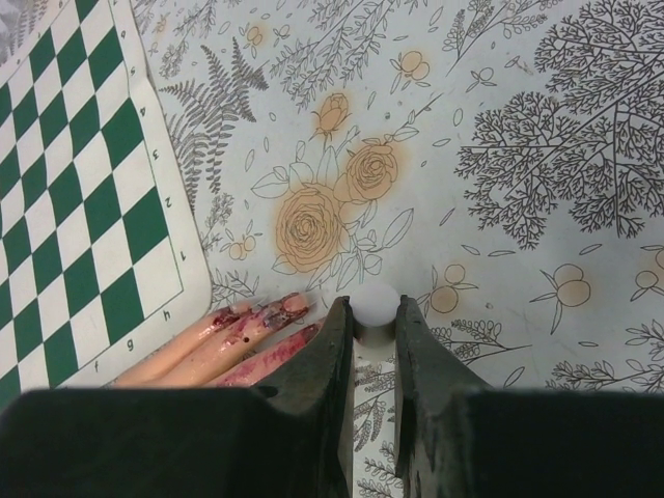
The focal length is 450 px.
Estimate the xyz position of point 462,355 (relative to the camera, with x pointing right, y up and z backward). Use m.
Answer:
(0.027, -0.022, -0.090)

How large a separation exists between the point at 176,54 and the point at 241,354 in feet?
0.68

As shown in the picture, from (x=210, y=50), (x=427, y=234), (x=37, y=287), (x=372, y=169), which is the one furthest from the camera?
(x=37, y=287)

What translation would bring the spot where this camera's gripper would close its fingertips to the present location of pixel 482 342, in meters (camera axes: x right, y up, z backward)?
(0.042, -0.015, -0.015)

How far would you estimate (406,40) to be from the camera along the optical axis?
0.20 meters

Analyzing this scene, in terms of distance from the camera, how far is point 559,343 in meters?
0.15

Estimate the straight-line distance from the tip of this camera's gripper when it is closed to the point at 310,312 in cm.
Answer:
6.6

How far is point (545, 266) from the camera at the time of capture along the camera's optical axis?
0.15 m

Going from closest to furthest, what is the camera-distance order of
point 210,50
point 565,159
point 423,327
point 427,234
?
1. point 423,327
2. point 565,159
3. point 427,234
4. point 210,50

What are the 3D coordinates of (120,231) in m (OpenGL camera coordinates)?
(-0.136, 0.011, -0.306)

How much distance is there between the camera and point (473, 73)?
7.10 inches

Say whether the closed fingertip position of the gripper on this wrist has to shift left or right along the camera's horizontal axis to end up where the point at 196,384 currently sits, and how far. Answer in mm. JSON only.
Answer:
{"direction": "left", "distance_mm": 74}

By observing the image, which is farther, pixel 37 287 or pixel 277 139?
pixel 37 287

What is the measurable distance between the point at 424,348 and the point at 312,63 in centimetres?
18.1

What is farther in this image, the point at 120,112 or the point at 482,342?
the point at 120,112

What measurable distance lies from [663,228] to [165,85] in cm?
29.1

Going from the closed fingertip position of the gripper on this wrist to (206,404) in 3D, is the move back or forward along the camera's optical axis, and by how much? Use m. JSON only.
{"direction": "back", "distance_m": 0.108}

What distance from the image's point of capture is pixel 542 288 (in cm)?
15.4

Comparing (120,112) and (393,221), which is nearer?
(393,221)

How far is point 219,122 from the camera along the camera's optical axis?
0.878ft

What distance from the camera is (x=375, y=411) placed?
0.606 feet

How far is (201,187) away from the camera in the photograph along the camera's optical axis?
0.27 metres

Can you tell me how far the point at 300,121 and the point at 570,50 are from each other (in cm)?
12.8

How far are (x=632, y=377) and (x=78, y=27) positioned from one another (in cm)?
44.7

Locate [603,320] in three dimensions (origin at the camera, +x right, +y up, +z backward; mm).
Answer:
(91, -24, -141)

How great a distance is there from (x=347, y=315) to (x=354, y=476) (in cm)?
9.7

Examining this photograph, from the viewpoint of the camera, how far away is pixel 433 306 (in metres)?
0.18
